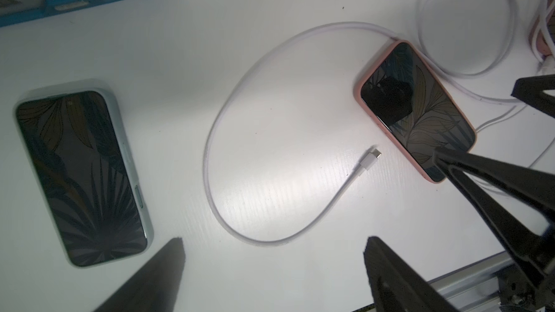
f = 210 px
Operator: How far forward along the gripper's pointing direction does the pale-blue-cased phone at <81, 177> sit relative to the gripper's fingertips? Tell me briefly.
Robot: Estimated 8.3cm.
Operator: is the pale-blue-cased phone at <81, 177> left of the jaws
Robot: Yes.
